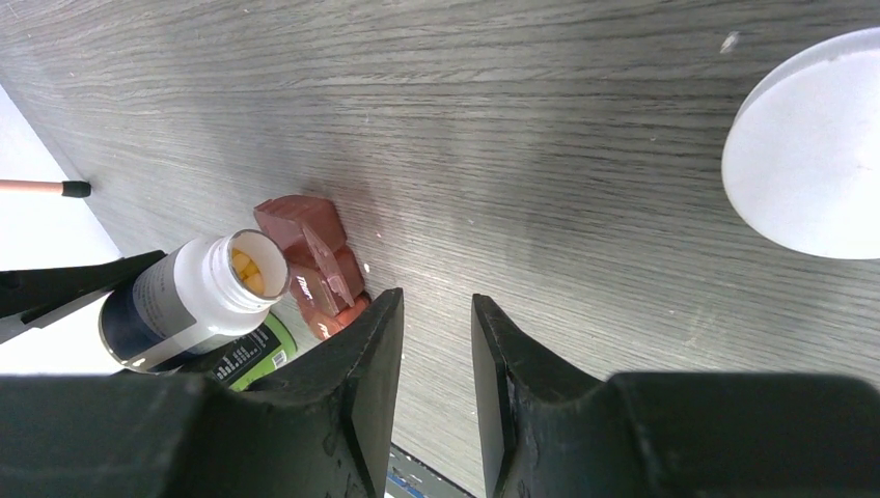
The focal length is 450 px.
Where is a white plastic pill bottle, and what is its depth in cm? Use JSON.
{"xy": [188, 306], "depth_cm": 18.9}
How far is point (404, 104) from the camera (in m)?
0.149
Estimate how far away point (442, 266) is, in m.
0.185
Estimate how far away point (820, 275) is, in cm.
10.0
